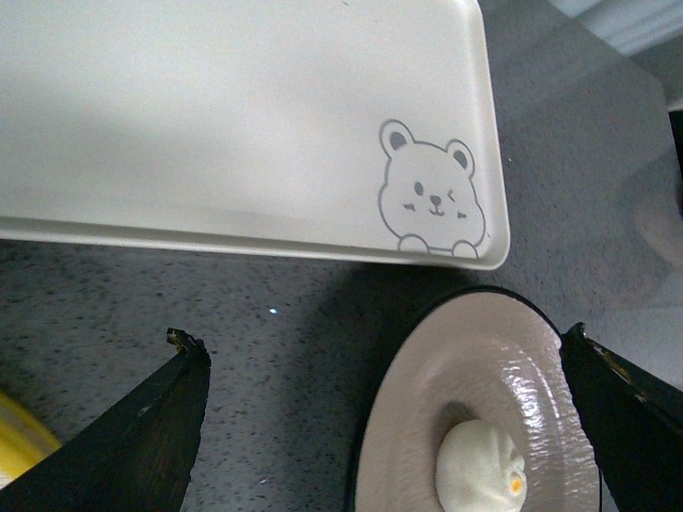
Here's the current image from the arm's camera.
Question: Distance from the jaw tips to the small round white steamed bun at x=480, y=463 along the approach axis? Don't use digits.
Answer: six centimetres

Question: How far ahead of the fingertips, along the approach axis, is the plate at x=482, y=357? Don't use digits.
Answer: thirteen centimetres

Question: Does reaching the plate at x=482, y=357 mean moving the hand left or right?
Answer: right

Question: Is the small round white steamed bun at x=480, y=463 right of the gripper or left of it?
Answer: right

Question: How much do I need to move up or down, in my own frame, to center the gripper on the small round white steamed bun at x=480, y=463? Don't use digits.
Answer: fourteen centimetres down

